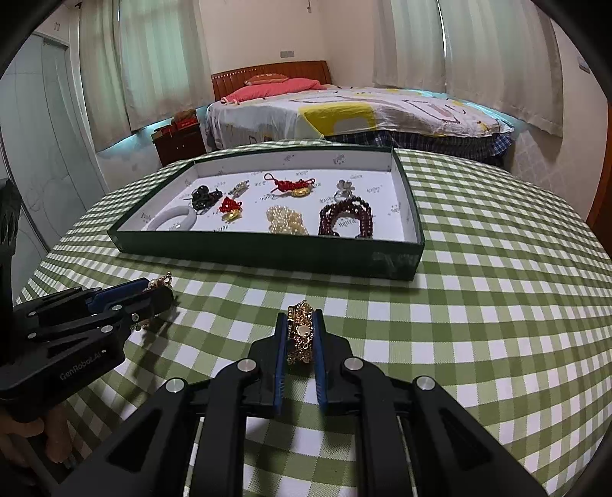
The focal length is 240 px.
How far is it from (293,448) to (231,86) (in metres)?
2.67

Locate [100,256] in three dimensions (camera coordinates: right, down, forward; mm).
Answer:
(-278, -8, 243)

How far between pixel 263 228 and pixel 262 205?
4.7 centimetres

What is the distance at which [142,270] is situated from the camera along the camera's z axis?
205 millimetres

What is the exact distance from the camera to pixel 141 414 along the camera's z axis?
0.04 metres

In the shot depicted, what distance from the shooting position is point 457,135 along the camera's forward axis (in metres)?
0.67

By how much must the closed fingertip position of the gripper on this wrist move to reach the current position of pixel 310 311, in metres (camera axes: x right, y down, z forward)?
(0.006, -0.009, 0.001)

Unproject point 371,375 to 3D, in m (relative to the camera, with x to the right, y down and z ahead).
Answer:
(0.024, 0.037, 0.067)

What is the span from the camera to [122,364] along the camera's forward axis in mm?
127

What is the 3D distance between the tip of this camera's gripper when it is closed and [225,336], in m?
0.05

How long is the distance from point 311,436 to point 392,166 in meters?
0.30

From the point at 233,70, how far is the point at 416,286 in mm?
2662

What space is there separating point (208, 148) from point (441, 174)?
2.46 meters

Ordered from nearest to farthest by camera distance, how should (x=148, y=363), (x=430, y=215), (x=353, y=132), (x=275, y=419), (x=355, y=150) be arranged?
(x=275, y=419) → (x=148, y=363) → (x=430, y=215) → (x=355, y=150) → (x=353, y=132)

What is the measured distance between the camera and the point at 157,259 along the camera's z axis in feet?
0.71

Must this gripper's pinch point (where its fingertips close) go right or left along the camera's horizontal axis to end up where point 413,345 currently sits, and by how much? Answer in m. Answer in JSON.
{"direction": "right", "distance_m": 0.067}

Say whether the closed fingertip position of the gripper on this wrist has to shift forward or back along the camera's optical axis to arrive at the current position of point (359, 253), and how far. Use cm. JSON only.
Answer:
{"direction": "forward", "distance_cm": 1.8}

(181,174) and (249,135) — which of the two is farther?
(249,135)

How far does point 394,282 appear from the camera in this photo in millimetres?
157

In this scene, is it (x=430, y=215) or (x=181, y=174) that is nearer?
(x=430, y=215)

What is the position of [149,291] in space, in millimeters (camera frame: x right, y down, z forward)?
(-99, 20, 134)

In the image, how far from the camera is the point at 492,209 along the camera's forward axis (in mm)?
211

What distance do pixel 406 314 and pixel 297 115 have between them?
0.52 metres

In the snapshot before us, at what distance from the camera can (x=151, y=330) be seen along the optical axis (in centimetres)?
14.9

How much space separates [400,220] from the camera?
0.21m

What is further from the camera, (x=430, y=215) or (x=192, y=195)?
(x=192, y=195)

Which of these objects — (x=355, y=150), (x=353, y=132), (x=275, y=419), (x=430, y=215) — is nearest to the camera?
(x=275, y=419)
